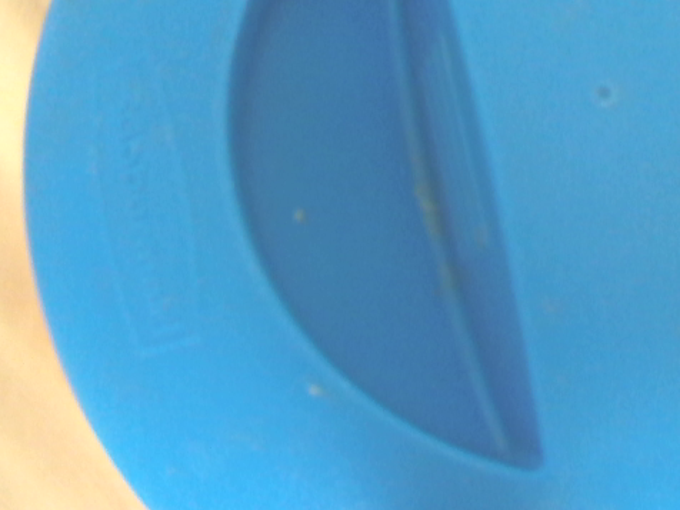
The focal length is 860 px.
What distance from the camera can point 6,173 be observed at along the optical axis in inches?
15.69

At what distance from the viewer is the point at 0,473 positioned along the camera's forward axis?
0.418 meters

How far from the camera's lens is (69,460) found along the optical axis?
0.418 metres

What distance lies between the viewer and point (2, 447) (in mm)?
417

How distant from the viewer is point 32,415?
0.415m

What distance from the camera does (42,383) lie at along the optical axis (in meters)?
0.413

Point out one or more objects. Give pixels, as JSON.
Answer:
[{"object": "blue lid", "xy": [462, 255]}]
